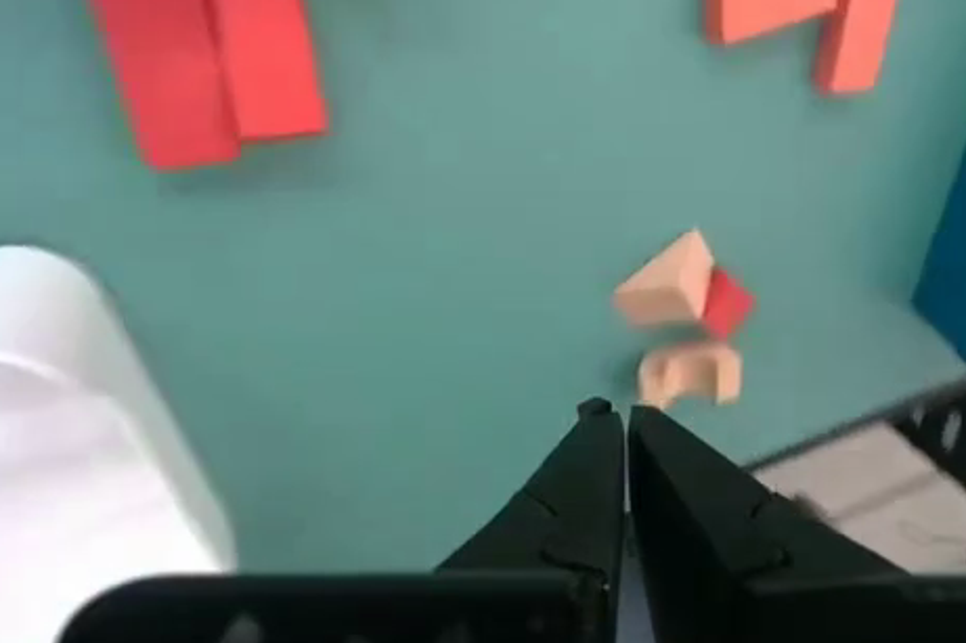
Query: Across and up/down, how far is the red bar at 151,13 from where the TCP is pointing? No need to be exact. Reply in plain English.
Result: 14 centimetres to the left and 7 centimetres up in the gripper frame.
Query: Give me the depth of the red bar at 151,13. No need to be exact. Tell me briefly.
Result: Looks like 21 centimetres.
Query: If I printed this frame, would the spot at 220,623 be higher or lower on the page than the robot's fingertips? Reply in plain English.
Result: The spot at 220,623 is lower in the frame.
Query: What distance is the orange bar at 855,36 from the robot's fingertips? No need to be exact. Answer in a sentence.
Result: It's 28 centimetres.
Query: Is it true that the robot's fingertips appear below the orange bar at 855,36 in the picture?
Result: Yes.
